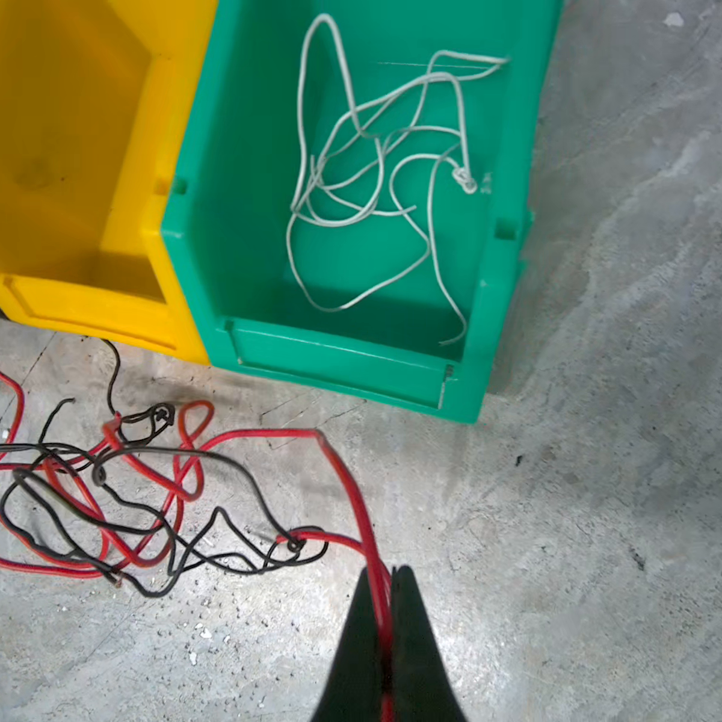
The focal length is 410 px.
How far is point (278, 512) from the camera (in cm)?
20.3
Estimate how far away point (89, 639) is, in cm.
21.4
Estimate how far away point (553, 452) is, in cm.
18.3
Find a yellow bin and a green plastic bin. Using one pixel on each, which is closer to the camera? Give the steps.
Yellow bin: at (53, 148), depth ≈ 20.6 cm
Green plastic bin: at (370, 352), depth ≈ 15.8 cm
Depths: 15.8 < 20.6
Closer: green plastic bin
